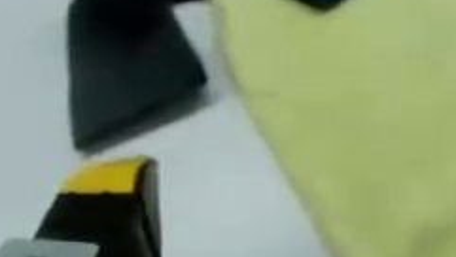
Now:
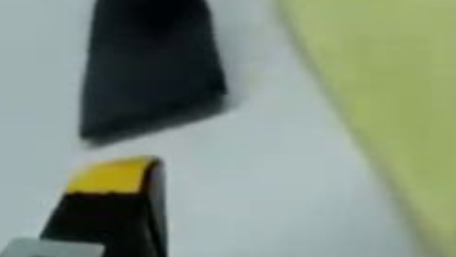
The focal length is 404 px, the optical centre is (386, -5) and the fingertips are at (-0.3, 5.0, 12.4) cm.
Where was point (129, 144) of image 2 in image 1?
[116, 150]
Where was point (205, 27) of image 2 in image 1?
[179, 37]
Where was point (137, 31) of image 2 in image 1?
[113, 46]
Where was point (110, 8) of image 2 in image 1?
[80, 31]
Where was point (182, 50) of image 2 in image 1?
[162, 57]
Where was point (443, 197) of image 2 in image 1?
[381, 249]
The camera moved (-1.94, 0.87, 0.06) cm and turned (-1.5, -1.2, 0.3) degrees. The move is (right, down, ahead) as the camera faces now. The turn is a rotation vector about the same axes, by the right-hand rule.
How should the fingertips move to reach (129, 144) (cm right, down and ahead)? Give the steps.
In image 1: (116, 150)
Lens distortion: too large to triangulate
Depth by eye ≈ 16.3 cm
Right of the camera ≈ -13.0 cm
Down from the camera ≈ 7.5 cm
From the fingertips = (right, down, depth) − fingertips = (-13.0, 7.5, 16.3) − (-0.3, 5.0, 12.4) = (-12.7, 2.5, 3.9) cm
If I closed now, would that point be between the fingertips? no
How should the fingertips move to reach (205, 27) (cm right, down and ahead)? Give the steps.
In image 1: (179, 37)
Lens distortion: too large to triangulate
Depth by eye ≈ 21.6 cm
Right of the camera ≈ -10.5 cm
Down from the camera ≈ 1.8 cm
From the fingertips = (right, down, depth) − fingertips = (-10.5, 1.8, 21.6) − (-0.3, 5.0, 12.4) = (-10.2, -3.2, 9.2) cm
If I closed now, would that point be between the fingertips? no
